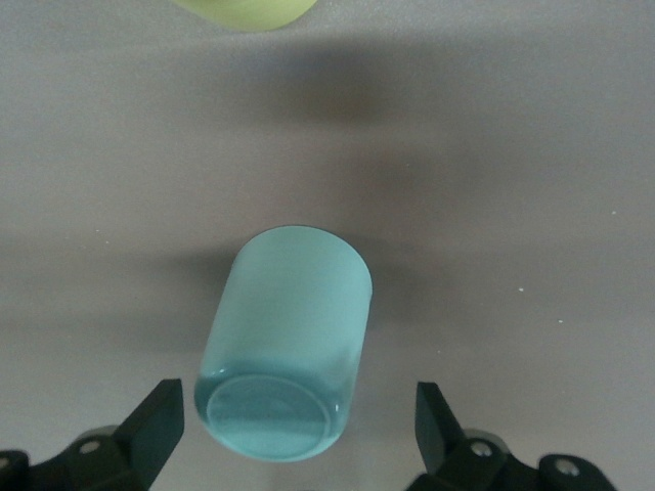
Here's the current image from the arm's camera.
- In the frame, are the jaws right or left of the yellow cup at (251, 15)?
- right
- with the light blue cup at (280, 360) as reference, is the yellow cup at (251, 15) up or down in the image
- up
